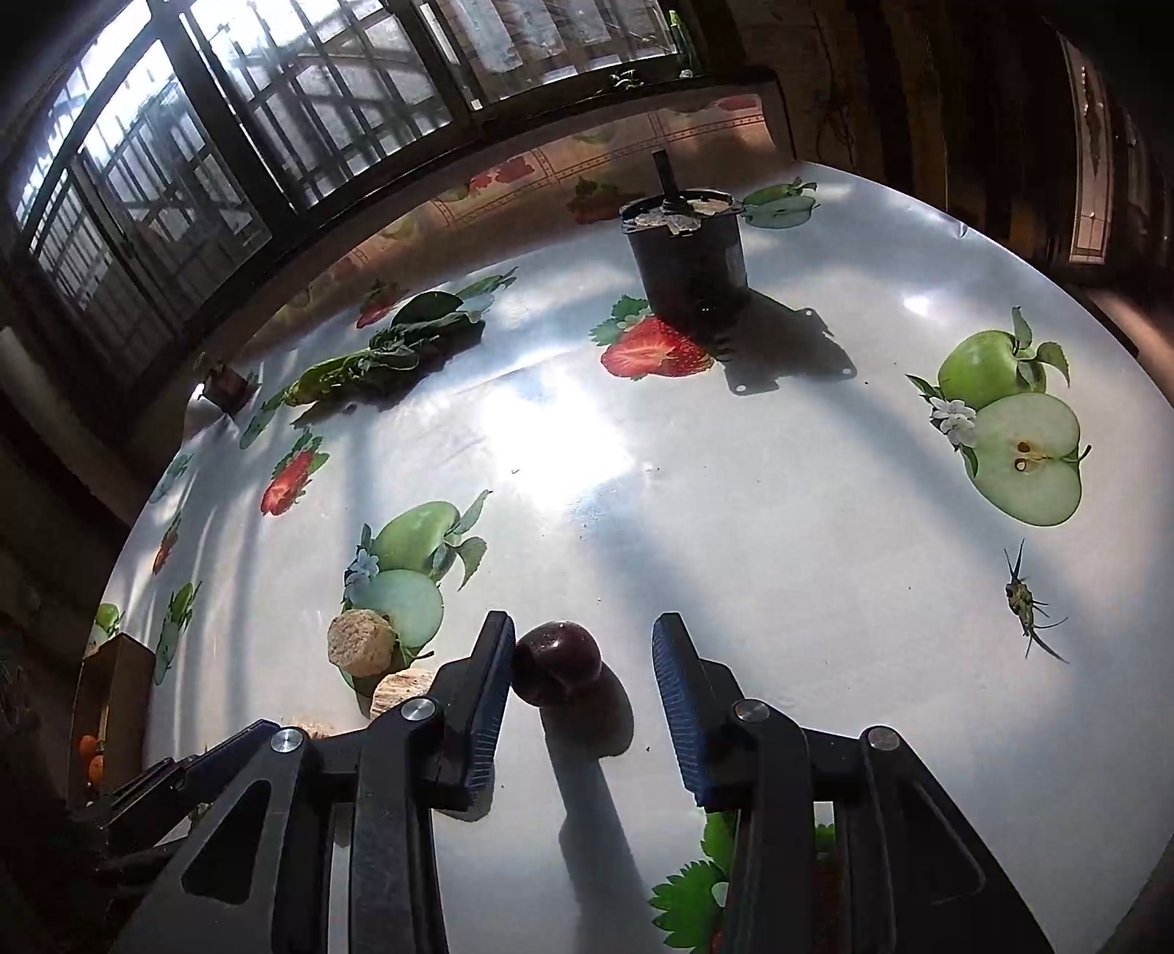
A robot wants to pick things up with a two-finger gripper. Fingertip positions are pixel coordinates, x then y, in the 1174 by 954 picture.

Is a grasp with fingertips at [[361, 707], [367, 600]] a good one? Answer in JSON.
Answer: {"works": true}

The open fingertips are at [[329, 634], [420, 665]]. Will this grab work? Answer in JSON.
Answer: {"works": true}

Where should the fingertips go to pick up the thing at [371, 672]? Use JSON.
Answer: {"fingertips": [[346, 702], [396, 594]]}

